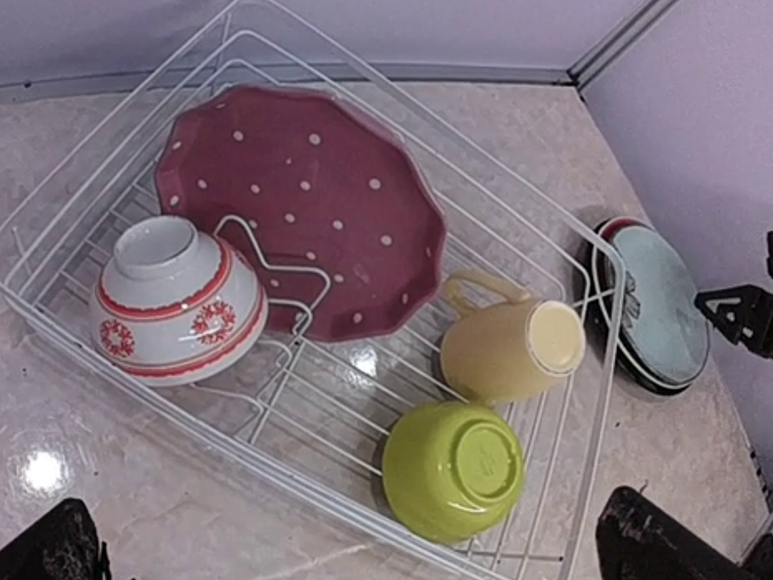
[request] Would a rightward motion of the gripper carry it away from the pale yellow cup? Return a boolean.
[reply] False
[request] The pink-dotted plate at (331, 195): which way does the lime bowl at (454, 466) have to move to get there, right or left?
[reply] Left
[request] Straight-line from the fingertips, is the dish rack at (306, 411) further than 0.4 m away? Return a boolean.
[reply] False
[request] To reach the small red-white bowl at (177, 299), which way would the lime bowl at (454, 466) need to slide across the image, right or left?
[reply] Left
